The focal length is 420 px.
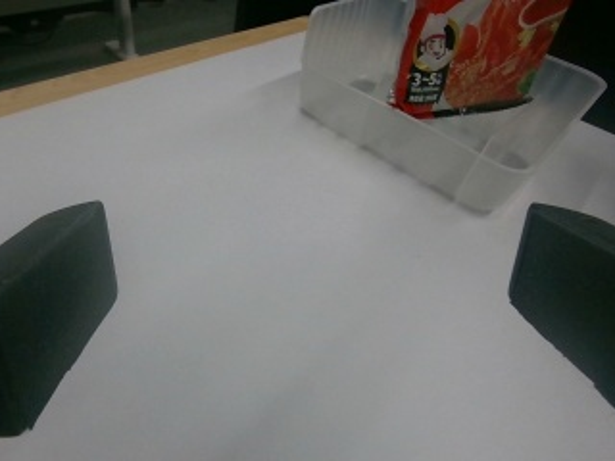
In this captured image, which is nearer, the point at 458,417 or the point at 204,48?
the point at 458,417

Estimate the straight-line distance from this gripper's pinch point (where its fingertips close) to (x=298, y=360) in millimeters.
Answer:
142

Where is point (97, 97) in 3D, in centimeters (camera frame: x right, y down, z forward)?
(-20.1, -12.7, 38.6)

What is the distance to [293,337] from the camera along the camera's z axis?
9.61 inches

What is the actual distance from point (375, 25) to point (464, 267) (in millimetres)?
282

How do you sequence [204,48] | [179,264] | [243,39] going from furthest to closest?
[243,39] → [204,48] → [179,264]

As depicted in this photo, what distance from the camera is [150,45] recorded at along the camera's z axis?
184.8 cm

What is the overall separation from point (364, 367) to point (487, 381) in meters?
0.074

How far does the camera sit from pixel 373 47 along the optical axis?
1.513 ft

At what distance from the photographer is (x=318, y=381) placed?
0.747ft

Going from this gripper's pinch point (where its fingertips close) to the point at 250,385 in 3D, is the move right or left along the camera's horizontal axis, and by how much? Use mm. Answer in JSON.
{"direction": "left", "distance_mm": 34}

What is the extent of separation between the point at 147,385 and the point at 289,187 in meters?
0.186

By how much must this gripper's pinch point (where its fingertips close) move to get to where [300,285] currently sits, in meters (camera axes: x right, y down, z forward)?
(-0.008, 0.034, 0.160)

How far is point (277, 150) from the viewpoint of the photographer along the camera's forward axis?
37.2 cm

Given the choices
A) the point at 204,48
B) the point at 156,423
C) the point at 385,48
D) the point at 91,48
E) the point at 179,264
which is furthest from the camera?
the point at 91,48

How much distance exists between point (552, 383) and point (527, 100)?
10.18 inches

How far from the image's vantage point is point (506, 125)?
16.55 inches

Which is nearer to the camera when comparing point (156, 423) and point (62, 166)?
point (156, 423)

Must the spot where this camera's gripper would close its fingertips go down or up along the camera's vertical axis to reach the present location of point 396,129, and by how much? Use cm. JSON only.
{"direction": "up", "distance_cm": 8.8}

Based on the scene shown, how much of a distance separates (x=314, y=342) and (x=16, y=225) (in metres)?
0.206

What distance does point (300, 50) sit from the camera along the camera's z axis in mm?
542

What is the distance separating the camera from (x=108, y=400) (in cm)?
19.9

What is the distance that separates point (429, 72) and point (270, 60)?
22.9cm

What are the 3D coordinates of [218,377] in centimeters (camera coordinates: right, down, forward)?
(-4.8, 7.8, 21.8)

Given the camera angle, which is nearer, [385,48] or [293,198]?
[293,198]

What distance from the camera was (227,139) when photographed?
1.220 feet

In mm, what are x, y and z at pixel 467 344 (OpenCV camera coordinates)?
(99, 71, 264)
